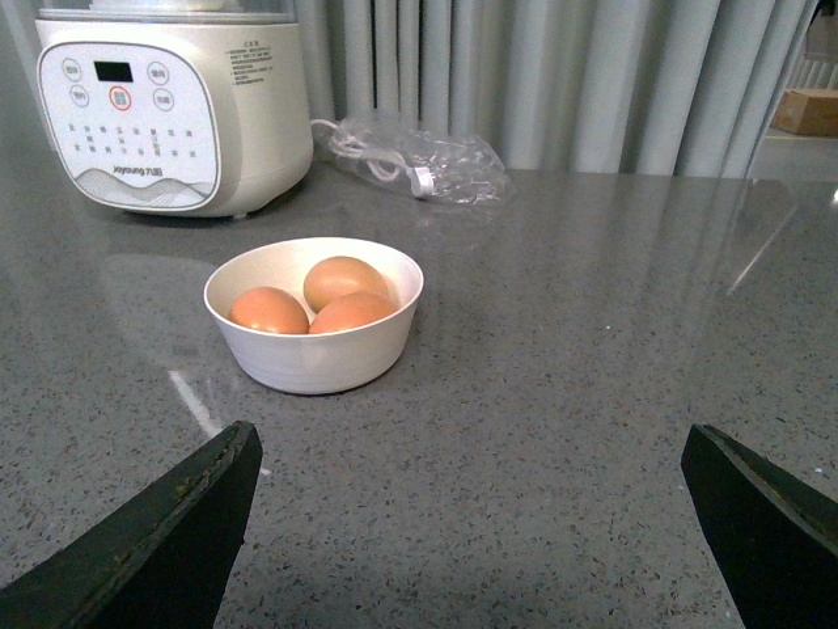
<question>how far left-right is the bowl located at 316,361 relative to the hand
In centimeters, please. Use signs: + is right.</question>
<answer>-5.8</answer>
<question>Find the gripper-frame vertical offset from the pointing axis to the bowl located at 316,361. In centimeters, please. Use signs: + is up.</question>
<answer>-7.2</answer>
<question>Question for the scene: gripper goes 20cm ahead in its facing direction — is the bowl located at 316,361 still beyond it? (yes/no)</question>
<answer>no</answer>
